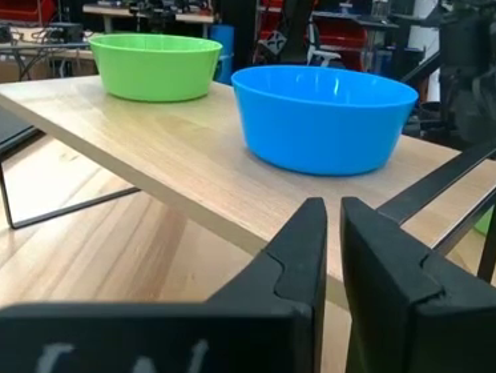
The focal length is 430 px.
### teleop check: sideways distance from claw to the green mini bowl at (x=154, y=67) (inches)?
5.1 to the left

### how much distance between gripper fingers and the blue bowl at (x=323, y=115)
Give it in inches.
4.9

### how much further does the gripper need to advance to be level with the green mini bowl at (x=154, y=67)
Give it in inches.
10.5

